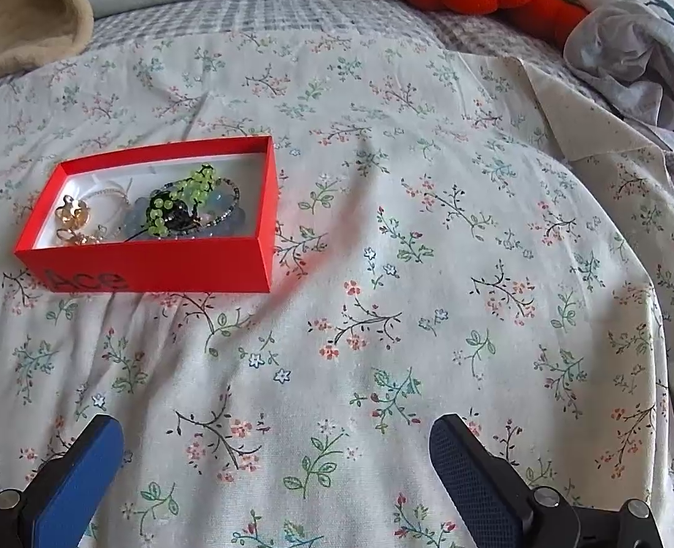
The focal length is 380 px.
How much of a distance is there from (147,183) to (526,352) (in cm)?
30.0

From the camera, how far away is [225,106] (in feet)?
1.28

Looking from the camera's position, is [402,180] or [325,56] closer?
[402,180]

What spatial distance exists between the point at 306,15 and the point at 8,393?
0.62m

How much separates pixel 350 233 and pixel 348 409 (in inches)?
4.91

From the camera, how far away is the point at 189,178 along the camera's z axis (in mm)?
231

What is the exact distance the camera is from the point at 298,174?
1.025 ft

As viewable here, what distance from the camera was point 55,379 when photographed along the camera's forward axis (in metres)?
0.20

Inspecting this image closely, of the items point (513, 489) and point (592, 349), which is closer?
point (513, 489)

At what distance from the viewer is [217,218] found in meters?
0.22

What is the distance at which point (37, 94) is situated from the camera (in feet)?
1.28

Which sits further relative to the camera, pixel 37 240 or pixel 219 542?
pixel 37 240

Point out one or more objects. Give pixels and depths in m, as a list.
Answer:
- box [161, 262]: 0.212 m
- bedspread [412, 290]: 0.258 m
- green beads [192, 185]: 0.230 m

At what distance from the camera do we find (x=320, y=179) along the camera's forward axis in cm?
31.1

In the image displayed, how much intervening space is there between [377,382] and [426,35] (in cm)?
54.4

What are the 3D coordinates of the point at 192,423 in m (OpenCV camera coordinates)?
(-0.081, 0.085, 0.190)

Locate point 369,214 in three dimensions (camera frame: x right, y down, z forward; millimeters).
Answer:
(25, -45, 282)

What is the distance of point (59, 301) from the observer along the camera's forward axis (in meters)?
0.23
